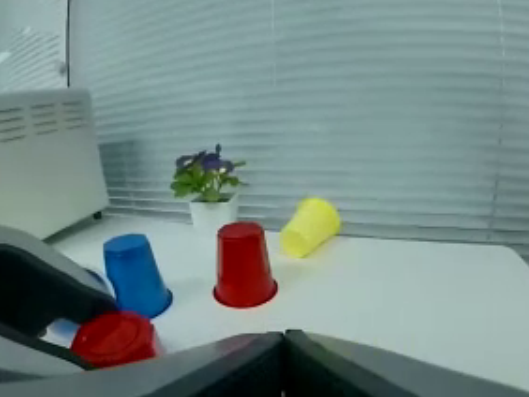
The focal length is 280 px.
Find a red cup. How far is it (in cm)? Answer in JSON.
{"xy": [242, 268], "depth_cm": 27.9}
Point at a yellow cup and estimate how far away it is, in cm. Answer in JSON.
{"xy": [314, 221], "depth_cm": 38.6}
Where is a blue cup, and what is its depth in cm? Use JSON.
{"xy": [130, 266], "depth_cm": 25.0}
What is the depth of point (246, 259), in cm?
27.9
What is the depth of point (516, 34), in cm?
32.4
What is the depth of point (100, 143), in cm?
60.5
